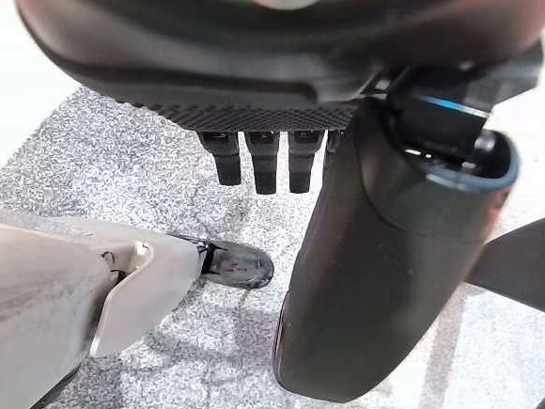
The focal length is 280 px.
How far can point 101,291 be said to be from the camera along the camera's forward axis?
5.83 inches

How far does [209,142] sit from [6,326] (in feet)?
0.32

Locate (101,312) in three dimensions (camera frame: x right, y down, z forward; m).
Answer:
(-0.088, 0.056, 0.150)

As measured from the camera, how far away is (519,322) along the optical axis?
1.704 feet

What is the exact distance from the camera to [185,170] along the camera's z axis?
0.48 meters

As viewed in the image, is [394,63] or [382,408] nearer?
[394,63]

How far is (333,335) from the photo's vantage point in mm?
70

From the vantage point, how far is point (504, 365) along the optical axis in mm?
494

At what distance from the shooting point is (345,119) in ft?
0.28

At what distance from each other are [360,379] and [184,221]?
420mm

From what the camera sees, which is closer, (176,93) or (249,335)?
(176,93)

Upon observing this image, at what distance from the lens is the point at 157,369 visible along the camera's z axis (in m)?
0.41

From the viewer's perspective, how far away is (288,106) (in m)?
0.07

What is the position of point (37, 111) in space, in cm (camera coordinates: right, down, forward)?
(-37.8, -14.9, 47.4)

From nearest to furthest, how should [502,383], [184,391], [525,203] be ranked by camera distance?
[184,391] → [502,383] → [525,203]

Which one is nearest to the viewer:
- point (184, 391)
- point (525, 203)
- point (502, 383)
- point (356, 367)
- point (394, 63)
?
point (394, 63)

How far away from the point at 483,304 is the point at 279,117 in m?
0.62

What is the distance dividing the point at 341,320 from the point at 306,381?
1.23 inches

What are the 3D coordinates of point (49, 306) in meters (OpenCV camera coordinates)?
(-0.088, 0.040, 0.114)

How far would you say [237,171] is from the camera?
0.17 meters

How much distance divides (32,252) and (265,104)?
10.8 centimetres

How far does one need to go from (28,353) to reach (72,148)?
45.1 cm

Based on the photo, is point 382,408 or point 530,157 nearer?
point 382,408
